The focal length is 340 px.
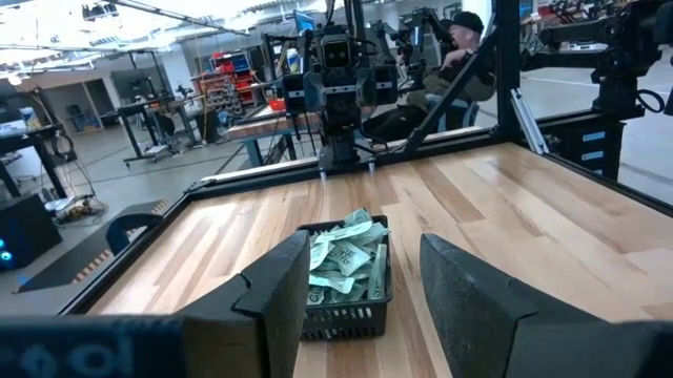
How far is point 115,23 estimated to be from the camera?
4349 millimetres

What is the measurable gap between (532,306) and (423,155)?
71.8cm

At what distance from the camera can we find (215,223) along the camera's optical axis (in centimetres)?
63.6

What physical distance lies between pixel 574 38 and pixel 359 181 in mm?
593

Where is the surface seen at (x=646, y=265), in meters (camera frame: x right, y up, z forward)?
(0.299, -0.071, 0.328)

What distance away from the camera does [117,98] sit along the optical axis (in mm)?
4700

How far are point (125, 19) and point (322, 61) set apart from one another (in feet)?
16.613

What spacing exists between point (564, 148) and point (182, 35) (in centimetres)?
491.6

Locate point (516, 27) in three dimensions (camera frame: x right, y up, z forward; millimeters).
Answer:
(350, 324, 664)

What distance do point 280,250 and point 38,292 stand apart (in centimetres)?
324.1

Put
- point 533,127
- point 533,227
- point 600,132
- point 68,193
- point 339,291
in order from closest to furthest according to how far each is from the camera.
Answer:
point 339,291, point 533,227, point 533,127, point 600,132, point 68,193

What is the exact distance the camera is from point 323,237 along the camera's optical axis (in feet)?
1.165

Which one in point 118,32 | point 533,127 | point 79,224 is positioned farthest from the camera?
point 118,32

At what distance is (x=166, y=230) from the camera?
0.647 meters

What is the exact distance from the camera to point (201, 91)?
14.916ft

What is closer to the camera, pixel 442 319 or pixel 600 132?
pixel 442 319

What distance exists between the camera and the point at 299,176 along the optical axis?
77.1 cm

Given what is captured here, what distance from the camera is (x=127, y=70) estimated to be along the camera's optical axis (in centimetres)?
456.9

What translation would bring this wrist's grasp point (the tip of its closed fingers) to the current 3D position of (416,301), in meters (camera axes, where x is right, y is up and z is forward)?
(0.069, -0.092, 0.237)

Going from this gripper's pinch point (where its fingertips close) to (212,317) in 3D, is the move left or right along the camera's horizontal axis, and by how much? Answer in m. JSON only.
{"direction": "left", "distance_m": 0.031}

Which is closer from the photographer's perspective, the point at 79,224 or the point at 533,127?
the point at 533,127

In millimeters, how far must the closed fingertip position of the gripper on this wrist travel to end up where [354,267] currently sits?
213

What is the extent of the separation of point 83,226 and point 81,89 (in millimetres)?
2226

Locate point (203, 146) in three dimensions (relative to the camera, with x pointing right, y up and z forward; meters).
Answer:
(-1.951, 0.662, 4.895)

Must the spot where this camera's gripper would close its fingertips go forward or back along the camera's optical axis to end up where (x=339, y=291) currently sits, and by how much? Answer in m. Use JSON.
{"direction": "forward", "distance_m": 0.191}

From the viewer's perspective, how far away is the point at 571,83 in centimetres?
322.1
